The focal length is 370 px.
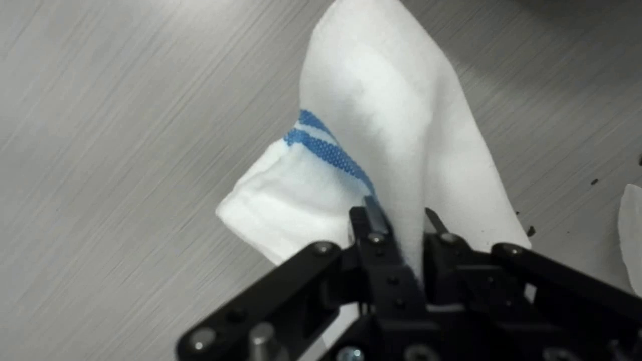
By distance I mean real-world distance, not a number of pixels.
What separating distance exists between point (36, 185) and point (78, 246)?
0.180ft

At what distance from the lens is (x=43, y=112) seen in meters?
0.26

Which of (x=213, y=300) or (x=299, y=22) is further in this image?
(x=213, y=300)

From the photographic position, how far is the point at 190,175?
0.27 metres

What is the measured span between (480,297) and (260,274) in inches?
8.85

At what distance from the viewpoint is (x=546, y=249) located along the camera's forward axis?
0.28 metres

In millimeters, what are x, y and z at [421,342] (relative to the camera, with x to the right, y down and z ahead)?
(20, 33, 75)

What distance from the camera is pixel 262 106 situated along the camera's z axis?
253 mm

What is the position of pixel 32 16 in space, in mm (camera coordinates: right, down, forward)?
(-185, -106, 236)

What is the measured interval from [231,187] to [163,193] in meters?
0.05

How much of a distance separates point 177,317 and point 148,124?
163 millimetres

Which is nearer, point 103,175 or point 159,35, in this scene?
point 159,35

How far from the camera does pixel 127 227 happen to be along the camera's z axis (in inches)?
11.14

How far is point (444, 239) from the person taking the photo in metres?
0.13

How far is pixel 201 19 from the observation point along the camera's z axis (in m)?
0.24

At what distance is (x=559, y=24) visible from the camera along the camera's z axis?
9.23 inches

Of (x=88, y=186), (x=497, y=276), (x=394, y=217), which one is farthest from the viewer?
(x=88, y=186)

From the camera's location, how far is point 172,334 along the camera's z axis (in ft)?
1.03

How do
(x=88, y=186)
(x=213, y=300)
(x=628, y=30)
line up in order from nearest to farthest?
(x=628, y=30) → (x=88, y=186) → (x=213, y=300)

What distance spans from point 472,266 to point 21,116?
0.990 ft

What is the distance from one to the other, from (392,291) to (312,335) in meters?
0.03

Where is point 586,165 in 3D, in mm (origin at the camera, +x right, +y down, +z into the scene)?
(188, -12, 262)

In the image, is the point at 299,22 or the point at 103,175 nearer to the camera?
the point at 299,22
